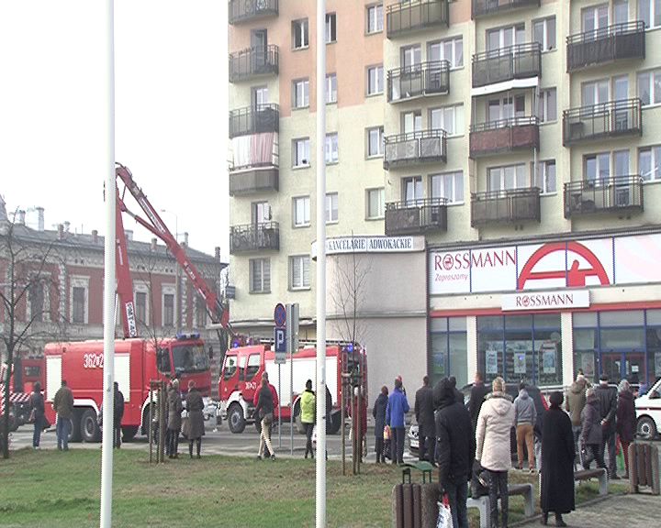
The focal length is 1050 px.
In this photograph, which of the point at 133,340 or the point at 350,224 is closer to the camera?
the point at 133,340

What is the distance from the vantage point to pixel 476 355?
4359 cm

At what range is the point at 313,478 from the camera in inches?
770

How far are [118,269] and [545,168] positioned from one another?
58.8 ft

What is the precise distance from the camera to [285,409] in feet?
118

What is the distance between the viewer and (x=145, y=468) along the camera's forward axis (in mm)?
22688

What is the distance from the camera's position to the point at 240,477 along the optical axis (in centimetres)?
2009

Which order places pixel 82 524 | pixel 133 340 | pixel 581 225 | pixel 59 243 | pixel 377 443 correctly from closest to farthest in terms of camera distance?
pixel 82 524
pixel 377 443
pixel 133 340
pixel 581 225
pixel 59 243

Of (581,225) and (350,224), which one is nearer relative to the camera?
(581,225)

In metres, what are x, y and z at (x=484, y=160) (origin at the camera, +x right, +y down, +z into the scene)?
(6.50, -4.36, 44.38)

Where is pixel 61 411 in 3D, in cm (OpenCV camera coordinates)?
(-750, 412, 2934)

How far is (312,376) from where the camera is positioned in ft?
116

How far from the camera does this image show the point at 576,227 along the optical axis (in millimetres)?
41500

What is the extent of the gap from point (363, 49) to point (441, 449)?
39595mm

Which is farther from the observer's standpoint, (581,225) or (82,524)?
(581,225)

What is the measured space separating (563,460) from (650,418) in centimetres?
1707

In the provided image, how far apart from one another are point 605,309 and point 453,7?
15.1 meters

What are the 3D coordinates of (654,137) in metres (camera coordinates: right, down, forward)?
(12.36, -4.82, 40.12)

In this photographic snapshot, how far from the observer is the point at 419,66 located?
46.3m

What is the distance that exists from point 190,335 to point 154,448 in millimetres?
6084

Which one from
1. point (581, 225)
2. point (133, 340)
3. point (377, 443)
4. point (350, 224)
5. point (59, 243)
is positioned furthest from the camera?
point (59, 243)

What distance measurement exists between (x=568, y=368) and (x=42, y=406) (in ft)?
66.1

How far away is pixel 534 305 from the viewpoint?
1645 inches
